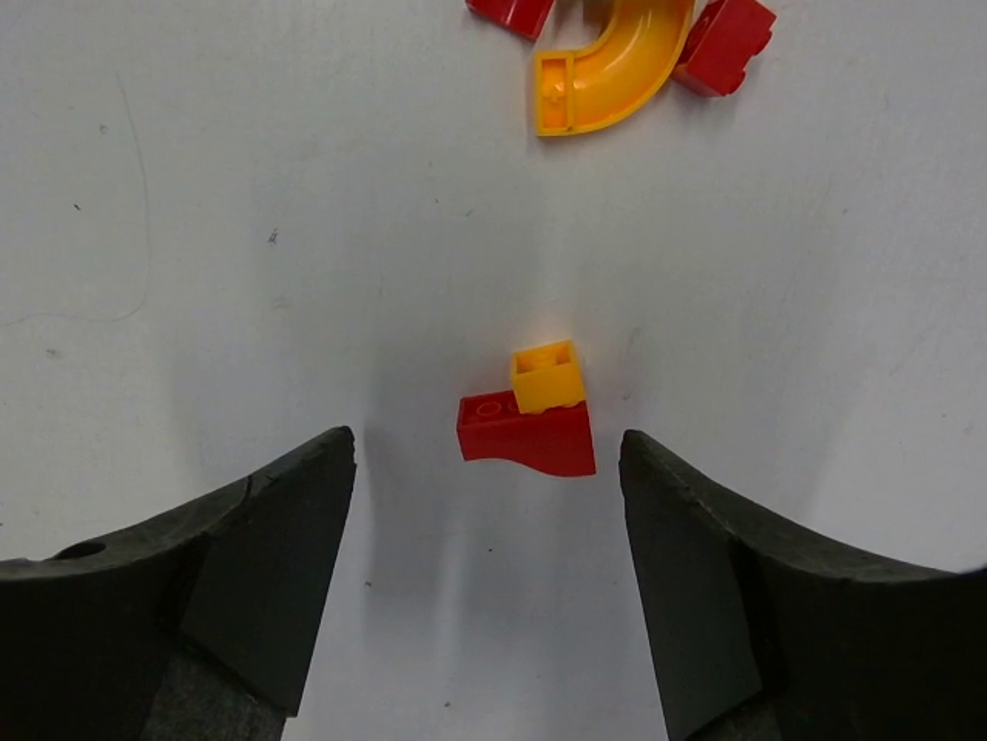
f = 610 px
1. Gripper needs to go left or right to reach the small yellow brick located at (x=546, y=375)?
Right.
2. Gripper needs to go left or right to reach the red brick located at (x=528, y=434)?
Right.
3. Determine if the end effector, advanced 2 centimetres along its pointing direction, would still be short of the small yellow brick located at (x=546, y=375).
Nope.
